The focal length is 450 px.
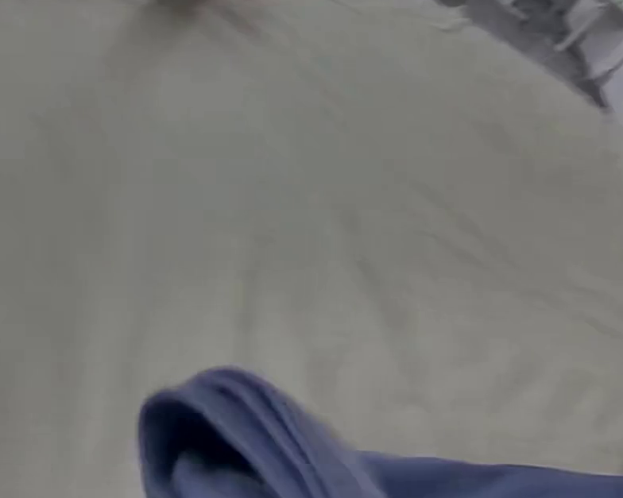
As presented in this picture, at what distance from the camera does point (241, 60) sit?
48.8 centimetres

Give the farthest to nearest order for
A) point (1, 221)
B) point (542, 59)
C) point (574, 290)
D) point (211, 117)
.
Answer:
point (542, 59), point (574, 290), point (211, 117), point (1, 221)

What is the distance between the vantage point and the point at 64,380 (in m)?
0.234

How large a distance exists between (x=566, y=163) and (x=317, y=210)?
1.757ft

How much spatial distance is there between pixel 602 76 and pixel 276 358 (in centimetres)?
401.3

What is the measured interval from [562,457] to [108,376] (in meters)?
0.373

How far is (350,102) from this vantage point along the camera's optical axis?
50.9cm

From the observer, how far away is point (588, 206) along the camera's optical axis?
63.2 cm

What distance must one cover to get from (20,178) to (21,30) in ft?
0.818

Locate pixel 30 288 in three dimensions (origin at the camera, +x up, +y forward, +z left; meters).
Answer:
(-0.015, 0.259, 0.181)

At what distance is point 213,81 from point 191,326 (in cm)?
27.6

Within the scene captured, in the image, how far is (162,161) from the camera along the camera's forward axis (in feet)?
1.174

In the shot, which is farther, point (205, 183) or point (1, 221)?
point (205, 183)

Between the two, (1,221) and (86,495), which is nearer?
(86,495)

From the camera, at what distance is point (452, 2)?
9.398 ft

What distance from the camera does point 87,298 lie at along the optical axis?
10.59 inches

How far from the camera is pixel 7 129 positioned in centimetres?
32.8

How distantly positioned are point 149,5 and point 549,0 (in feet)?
18.171

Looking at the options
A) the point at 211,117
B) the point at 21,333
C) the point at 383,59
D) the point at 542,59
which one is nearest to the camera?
the point at 21,333

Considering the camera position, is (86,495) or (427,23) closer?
(86,495)

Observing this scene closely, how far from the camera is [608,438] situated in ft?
1.211

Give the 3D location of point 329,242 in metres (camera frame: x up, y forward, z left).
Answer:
(0.005, 0.367, -0.014)

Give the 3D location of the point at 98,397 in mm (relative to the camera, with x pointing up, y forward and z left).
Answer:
(-79, 236, 126)
